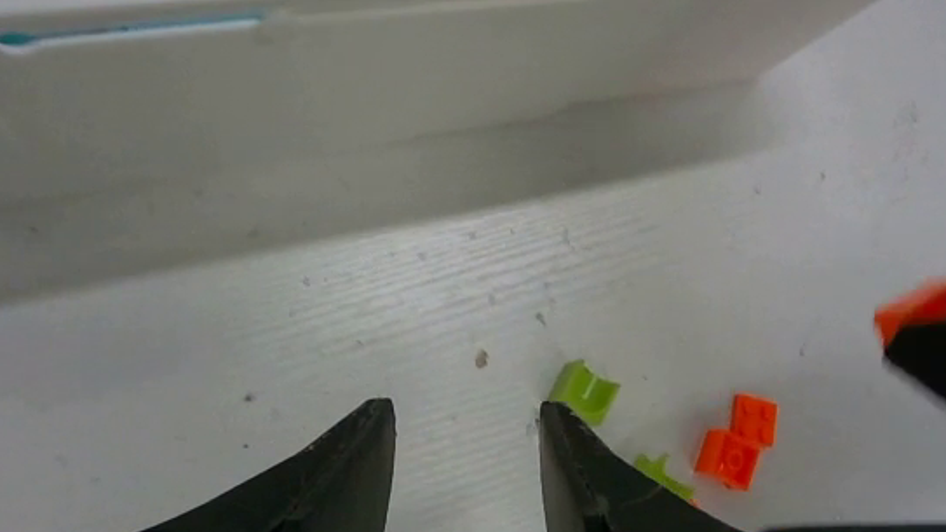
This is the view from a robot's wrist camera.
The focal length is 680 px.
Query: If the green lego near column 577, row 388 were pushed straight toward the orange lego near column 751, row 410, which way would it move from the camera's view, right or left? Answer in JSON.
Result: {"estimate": "right"}
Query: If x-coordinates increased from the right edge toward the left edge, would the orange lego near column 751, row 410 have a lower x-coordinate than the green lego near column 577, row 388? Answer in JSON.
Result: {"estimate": "yes"}
